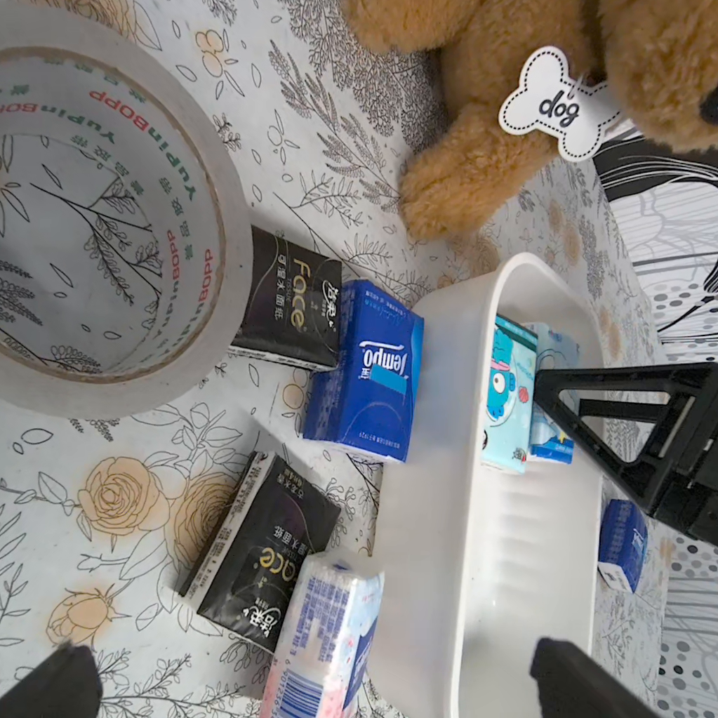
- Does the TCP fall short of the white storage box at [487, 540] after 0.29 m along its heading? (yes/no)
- no
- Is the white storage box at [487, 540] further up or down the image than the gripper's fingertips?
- In the image, the white storage box at [487, 540] appears further up.
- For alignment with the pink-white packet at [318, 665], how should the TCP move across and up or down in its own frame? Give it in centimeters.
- The gripper should go 0.5 cm right and 7.7 cm down.
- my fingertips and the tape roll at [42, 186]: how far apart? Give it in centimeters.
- Roughly 15.8 cm.
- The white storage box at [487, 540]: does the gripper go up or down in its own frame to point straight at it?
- Move the gripper down.
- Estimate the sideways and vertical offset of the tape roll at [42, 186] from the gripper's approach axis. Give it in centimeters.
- In the gripper's own frame, pointing the fingers straight at the tape roll at [42, 186] calls for a shift of 8.8 cm left and 7.5 cm up.
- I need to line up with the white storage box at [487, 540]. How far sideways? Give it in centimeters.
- It's 13.1 cm right.
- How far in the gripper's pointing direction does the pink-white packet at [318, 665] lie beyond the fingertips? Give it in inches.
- Around 2.1 in forward.
